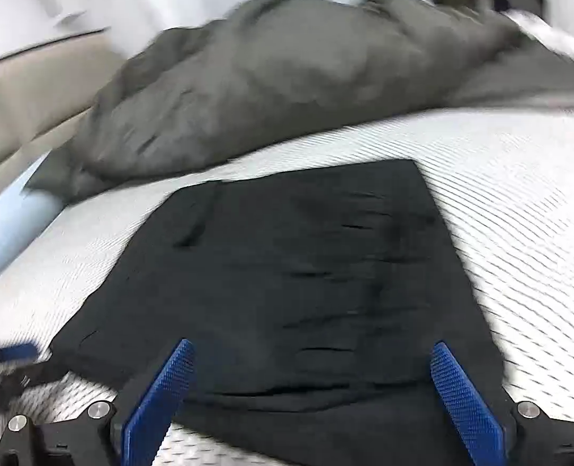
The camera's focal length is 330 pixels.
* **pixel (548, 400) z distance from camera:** 10.9 cm
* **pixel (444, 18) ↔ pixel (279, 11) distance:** 32.9 cm
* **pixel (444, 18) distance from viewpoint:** 47.3 cm
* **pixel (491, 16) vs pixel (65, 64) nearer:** pixel (491, 16)
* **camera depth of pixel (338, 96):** 51.8 cm
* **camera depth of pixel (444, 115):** 50.2 cm
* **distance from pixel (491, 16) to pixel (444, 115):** 32.4 cm
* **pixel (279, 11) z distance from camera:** 57.1 cm
